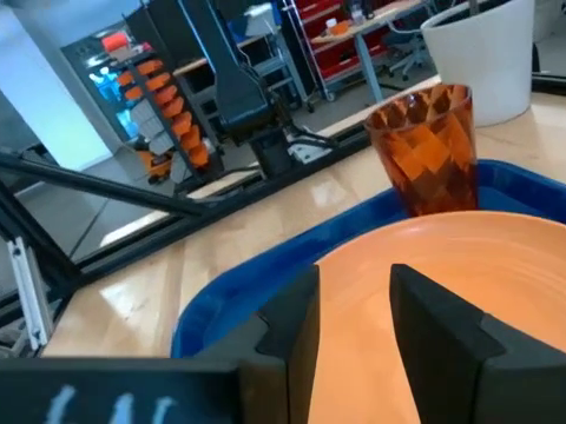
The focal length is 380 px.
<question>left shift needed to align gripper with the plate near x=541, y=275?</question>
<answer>no</answer>
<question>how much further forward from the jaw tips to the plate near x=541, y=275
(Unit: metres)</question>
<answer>0.114</answer>
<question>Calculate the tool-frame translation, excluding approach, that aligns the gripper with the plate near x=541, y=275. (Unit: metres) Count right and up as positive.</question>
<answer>0.131, -0.065</answer>
